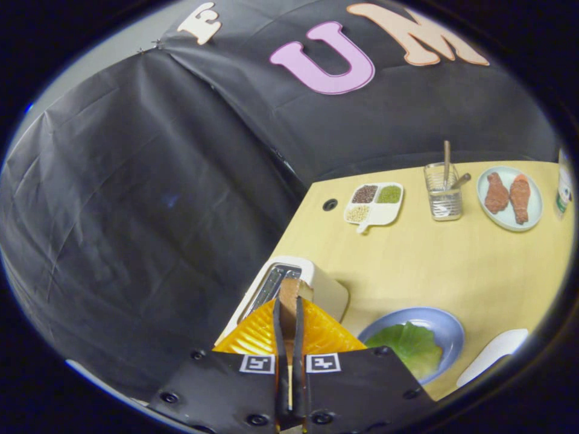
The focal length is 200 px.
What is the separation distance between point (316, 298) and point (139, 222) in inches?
22.84

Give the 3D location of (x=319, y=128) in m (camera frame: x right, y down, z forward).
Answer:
(0.109, -0.378, 0.658)

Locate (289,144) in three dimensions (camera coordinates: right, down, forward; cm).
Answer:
(0.1, -34.7, 78.1)

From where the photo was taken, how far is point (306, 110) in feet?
2.00

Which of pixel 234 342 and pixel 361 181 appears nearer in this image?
pixel 234 342

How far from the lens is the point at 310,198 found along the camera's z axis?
76.9 cm

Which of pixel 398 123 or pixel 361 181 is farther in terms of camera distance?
pixel 361 181

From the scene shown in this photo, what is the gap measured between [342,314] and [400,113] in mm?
645

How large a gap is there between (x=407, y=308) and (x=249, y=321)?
0.916 feet

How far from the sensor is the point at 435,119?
15.40 inches

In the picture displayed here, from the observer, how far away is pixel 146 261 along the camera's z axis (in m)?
0.50

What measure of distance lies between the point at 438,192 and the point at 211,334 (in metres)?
0.87

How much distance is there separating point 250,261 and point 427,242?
24.20 inches

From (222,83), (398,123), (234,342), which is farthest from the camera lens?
(222,83)

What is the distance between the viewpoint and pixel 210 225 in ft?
2.17

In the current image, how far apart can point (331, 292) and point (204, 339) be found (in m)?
0.61

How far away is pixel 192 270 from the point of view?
60.2 centimetres

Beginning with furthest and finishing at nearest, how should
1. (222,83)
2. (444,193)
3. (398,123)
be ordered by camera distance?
(222,83) > (398,123) > (444,193)

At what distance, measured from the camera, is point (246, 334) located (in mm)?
85

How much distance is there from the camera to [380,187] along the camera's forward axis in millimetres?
539

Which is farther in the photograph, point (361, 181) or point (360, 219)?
point (361, 181)

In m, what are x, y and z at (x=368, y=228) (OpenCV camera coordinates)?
(0.202, 0.032, 0.479)

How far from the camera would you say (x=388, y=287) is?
0.34 meters
